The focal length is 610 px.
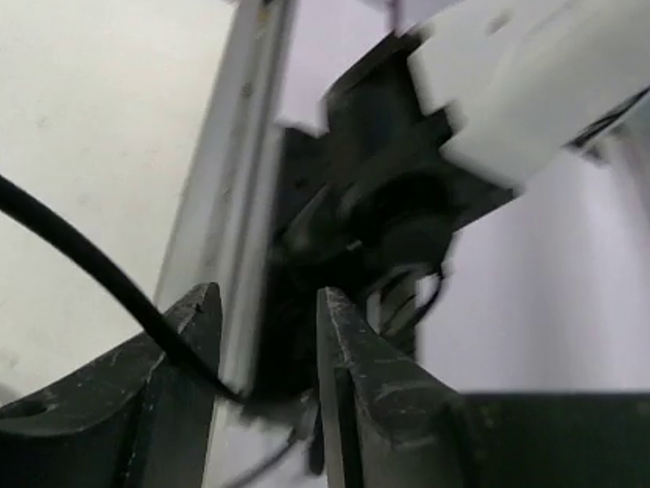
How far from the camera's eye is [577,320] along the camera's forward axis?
0.470m

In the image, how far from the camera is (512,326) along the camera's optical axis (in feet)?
1.411

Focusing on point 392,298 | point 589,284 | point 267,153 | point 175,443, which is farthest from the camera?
point 589,284

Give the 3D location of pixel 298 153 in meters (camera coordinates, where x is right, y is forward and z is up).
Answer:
(-0.017, 0.390, 0.058)

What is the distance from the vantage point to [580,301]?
0.483m

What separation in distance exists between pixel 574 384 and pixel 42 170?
1.205 ft

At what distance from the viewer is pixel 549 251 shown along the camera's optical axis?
0.494 meters

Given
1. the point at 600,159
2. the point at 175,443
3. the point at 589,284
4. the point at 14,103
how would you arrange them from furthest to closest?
the point at 600,159, the point at 589,284, the point at 14,103, the point at 175,443

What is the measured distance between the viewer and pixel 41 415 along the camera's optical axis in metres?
0.070

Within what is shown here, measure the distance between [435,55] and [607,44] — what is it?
6.5 centimetres

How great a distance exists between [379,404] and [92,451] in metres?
0.034

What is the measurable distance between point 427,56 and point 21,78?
222 millimetres

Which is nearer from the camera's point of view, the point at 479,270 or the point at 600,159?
the point at 479,270

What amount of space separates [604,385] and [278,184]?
277mm

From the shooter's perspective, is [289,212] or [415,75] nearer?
[415,75]

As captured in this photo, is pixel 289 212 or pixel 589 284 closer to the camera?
pixel 289 212

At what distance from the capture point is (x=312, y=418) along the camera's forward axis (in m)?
0.307

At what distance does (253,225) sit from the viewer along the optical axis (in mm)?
367

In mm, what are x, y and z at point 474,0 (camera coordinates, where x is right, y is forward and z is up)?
(57, 235, 93)

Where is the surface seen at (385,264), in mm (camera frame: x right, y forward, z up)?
(27, 281, -9)

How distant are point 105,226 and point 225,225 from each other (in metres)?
0.071

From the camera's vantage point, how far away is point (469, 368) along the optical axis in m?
0.392

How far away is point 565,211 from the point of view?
0.536 meters
